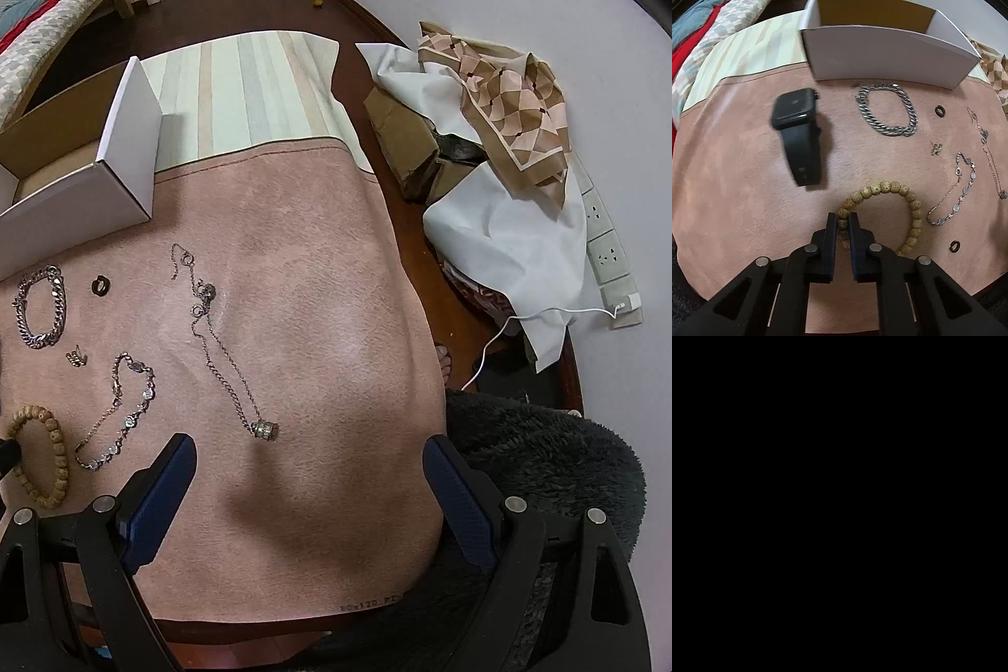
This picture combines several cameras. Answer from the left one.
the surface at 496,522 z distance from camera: 6.4cm
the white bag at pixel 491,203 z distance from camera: 52.0cm
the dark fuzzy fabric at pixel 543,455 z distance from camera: 14.7cm
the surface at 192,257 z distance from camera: 17.8cm
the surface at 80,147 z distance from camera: 18.0cm
